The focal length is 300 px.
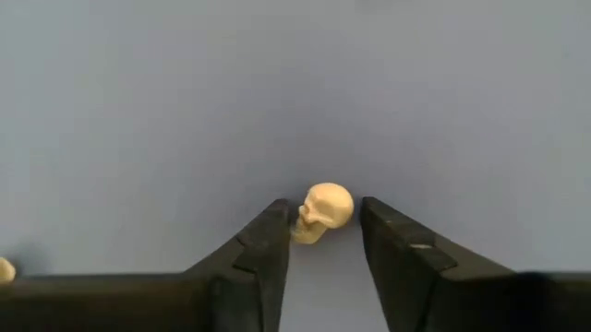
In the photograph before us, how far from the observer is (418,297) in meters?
0.065

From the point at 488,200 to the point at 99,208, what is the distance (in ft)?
0.447

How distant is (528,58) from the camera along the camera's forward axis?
99 mm

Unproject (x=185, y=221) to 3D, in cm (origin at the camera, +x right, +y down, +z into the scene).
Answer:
(-3.8, 2.0, 10.3)

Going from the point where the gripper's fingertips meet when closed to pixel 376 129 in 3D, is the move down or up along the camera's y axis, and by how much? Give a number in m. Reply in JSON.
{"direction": "up", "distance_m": 0.030}

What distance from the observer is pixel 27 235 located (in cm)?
10.3

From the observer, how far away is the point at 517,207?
107 mm

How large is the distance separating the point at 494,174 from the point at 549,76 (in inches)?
1.46

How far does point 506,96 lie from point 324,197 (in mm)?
71

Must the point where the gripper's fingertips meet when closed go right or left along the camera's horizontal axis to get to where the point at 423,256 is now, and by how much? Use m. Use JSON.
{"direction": "right", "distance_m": 0.017}

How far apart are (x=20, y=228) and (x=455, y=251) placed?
13.6 centimetres

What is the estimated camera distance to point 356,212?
104 mm

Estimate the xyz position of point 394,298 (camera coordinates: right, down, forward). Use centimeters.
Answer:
(2.6, 3.5, 7.7)

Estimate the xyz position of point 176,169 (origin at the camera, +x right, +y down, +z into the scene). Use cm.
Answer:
(-3.9, 0.2, 10.0)

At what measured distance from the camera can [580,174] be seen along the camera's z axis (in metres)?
0.105

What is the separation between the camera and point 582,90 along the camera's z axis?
0.101 meters

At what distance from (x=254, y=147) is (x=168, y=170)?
0.030m

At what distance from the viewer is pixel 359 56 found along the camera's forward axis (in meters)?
0.096

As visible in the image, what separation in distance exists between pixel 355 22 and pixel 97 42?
0.082m

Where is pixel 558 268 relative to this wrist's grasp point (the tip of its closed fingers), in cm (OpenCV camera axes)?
(8.8, 2.1, 0.2)

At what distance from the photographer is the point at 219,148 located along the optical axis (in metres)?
0.100

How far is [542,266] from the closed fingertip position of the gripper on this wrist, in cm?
8.5
